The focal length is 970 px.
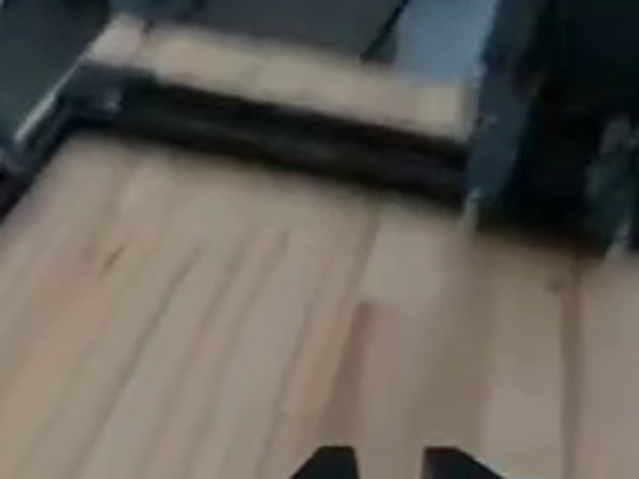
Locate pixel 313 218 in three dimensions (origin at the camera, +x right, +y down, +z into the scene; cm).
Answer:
(-0.5, -1.3, 69.0)

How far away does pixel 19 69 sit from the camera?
261.8 centimetres

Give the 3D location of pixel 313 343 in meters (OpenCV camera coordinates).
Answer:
(-0.004, 0.065, 0.589)

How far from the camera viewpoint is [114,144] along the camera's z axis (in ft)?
2.422

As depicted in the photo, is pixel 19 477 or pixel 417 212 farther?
pixel 417 212

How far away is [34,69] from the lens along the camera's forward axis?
2625 mm

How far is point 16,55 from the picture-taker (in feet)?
8.767

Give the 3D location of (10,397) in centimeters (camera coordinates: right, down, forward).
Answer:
(-17.3, 8.8, 53.2)

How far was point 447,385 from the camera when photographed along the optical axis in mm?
572

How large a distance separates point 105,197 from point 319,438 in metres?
0.259

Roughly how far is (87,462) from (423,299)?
9.59 inches

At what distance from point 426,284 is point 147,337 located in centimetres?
19.0

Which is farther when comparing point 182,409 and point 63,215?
point 63,215

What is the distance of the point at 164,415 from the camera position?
532 mm

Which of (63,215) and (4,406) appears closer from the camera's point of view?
(4,406)

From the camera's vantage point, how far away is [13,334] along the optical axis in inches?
22.46

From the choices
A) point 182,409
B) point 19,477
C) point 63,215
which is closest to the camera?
point 19,477

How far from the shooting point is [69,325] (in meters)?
0.582

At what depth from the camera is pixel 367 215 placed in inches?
27.39

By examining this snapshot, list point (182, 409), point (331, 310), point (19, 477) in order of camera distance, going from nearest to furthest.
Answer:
point (19, 477)
point (182, 409)
point (331, 310)

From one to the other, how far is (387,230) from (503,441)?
0.197m

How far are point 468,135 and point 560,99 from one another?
0.138 m

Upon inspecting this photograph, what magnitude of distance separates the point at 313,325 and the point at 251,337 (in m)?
0.041
